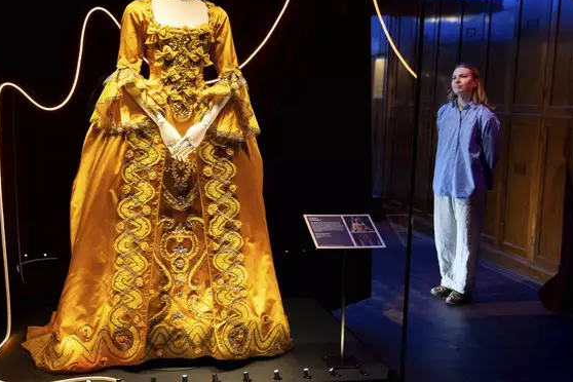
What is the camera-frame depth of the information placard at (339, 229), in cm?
283.0
